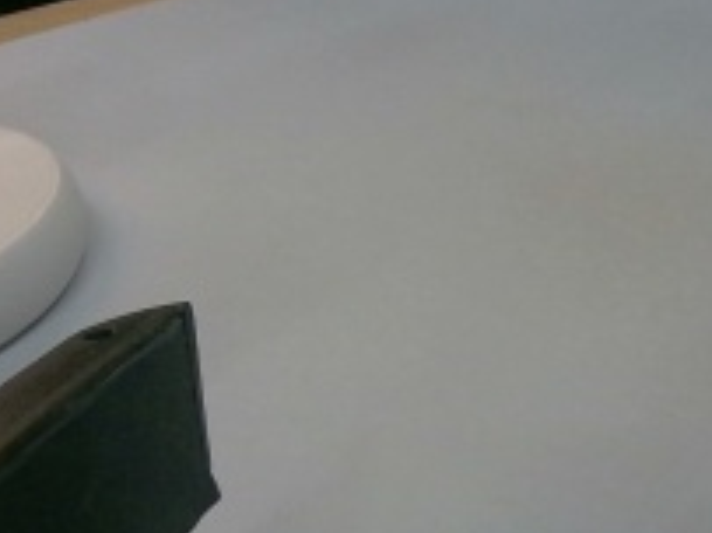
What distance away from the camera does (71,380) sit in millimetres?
78

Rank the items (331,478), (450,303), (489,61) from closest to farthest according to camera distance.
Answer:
(331,478)
(450,303)
(489,61)

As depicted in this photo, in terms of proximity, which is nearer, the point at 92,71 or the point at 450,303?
the point at 450,303

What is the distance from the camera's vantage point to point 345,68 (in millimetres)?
396

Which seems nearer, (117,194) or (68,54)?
(117,194)

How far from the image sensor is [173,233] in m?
0.285

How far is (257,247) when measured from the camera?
10.79 inches

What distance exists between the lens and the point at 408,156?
0.321 m

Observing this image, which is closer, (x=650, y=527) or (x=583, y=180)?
(x=650, y=527)

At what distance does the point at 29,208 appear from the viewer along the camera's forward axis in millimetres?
247

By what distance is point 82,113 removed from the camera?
0.365 metres

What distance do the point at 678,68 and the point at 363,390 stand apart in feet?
0.899

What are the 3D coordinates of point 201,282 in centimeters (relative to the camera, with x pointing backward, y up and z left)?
(-26.0, -0.5, 4.8)

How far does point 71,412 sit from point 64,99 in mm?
331

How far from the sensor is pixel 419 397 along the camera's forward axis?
0.692ft

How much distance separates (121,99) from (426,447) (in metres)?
0.248

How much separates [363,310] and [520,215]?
0.076m

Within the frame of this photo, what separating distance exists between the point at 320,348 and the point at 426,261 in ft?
0.174

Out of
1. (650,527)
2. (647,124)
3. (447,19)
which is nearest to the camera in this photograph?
(650,527)

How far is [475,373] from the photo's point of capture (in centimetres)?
21.6

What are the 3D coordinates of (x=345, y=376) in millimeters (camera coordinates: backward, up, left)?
(-220, -32, 2)

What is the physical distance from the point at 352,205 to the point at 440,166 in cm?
4.4

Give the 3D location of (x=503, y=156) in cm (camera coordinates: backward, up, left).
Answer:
(-31.7, 4.7, -6.2)
